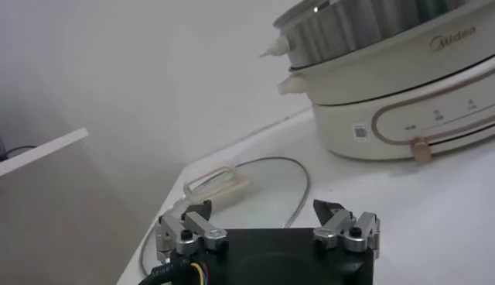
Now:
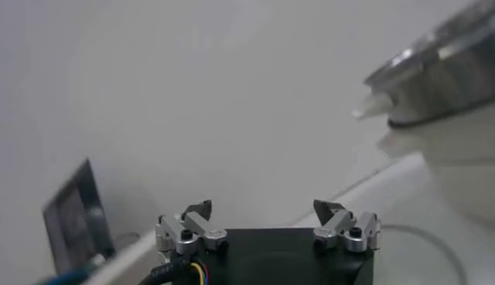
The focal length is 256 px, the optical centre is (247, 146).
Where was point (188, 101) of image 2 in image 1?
[110, 12]
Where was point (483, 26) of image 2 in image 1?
out of view
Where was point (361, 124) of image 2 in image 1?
[283, 72]
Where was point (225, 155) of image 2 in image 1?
[148, 80]
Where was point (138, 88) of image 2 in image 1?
out of view
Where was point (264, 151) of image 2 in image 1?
[189, 83]
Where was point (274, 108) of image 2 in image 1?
[204, 39]
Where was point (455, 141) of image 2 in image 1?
[328, 85]
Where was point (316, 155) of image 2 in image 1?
[238, 95]
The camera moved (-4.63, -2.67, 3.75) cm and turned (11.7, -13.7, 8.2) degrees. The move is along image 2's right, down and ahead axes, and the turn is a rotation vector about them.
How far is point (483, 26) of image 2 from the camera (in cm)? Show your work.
Match in image 1: out of view, so can't triangulate
Depth ≈ 20.4 cm
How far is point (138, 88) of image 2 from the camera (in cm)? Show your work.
Match in image 1: out of view, so can't triangulate
Depth ≈ 74.5 cm
